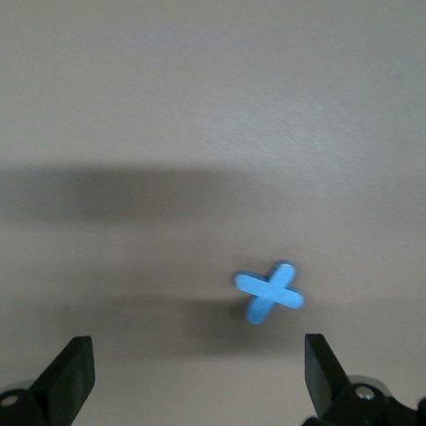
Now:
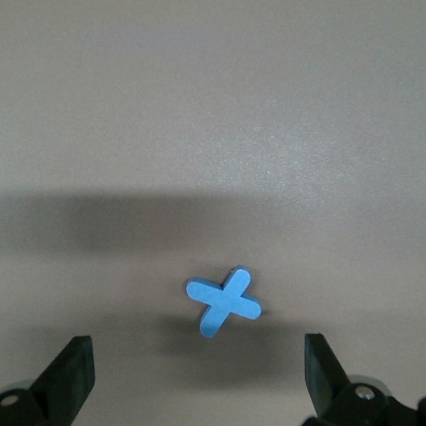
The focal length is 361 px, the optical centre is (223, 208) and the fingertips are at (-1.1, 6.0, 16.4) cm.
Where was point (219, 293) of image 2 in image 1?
[265, 285]
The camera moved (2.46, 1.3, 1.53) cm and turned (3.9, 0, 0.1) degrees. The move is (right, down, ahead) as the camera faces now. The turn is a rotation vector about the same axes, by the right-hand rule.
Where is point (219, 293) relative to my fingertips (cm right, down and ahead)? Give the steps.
Same point in image 1: (265, 285)
Lens distortion: small
With the camera's turn undone = (265, 285) rotated by (-3.9, 0, -0.1) degrees = (266, 311)
Parallax in x = 266 - 219 = 47 px
Pixels from centre = 266 - 223 = 43 px
Depth = (focal length * move right - pixels from centre * move ahead) / parallax = (361 * 2.46 - 43 * 1.53) / 47 = (888.06 - 65.79) / 47 = 822.27 / 47 = 17.5 cm
Right of the camera = (x - centre x) * depth / focal length = (219 - 223) * 17.5 / 361 = -0.2 cm
Down from the camera = (y - centre y) * depth / focal length = (293 - 208) * 17.5 / 361 = 4.1 cm
From the fingertips = (right, down, depth) - fingertips = (-0.2, 4.1, 17.5) - (-1.1, 6.0, 16.4) = (0.9, -1.9, 1.1) cm
Would the fingertips close on that exact spot? maybe
